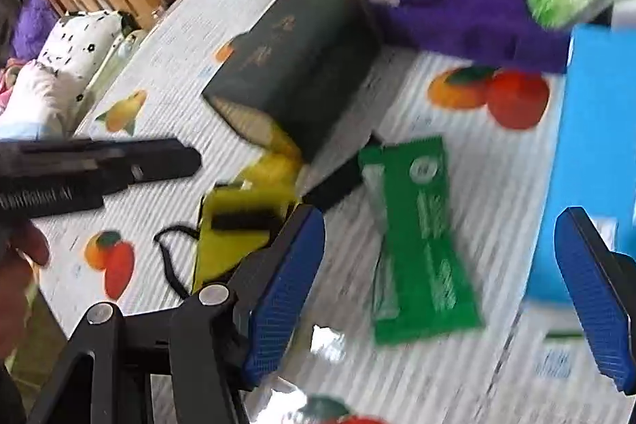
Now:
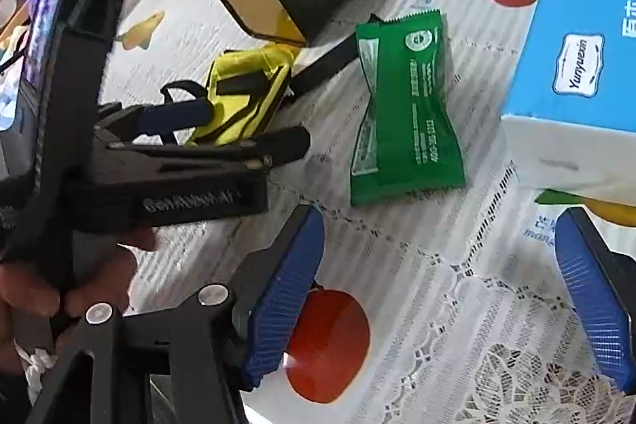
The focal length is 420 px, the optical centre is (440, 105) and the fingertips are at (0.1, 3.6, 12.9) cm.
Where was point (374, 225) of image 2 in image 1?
[400, 363]
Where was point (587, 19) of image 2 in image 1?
[601, 197]
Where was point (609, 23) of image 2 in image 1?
[622, 202]
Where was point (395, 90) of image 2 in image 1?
[405, 228]
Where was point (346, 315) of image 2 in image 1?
out of view
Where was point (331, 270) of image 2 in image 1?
[362, 400]
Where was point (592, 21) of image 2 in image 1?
[606, 200]
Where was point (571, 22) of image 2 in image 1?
[585, 198]
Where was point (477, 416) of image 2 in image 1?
out of view
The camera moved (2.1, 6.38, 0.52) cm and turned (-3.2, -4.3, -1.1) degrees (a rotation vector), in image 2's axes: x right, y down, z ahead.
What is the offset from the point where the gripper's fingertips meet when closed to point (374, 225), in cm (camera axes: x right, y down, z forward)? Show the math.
Match in image 1: (400, 363)
Lens distortion: too large to triangulate
Depth ~ 18.7 cm
Right of the camera ~ -3.0 cm
Down from the camera ~ 5.5 cm
Offset = (right, down, depth) - fingertips = (-3.0, 5.5, 18.7) - (0.1, 3.6, 12.9) = (-3.1, 1.9, 5.8) cm
If I closed now, would that point be between the fingertips? no
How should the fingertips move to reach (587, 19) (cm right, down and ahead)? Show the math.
Match in image 1: (601, 197)
Lens distortion: too large to triangulate
Depth ~ 15.2 cm
Right of the camera ~ 5.7 cm
Down from the camera ~ -3.3 cm
Offset = (right, down, depth) - fingertips = (5.7, -3.3, 15.2) - (0.1, 3.6, 12.9) = (5.6, -6.9, 2.3) cm
If I closed now, would that point be between the fingertips? no
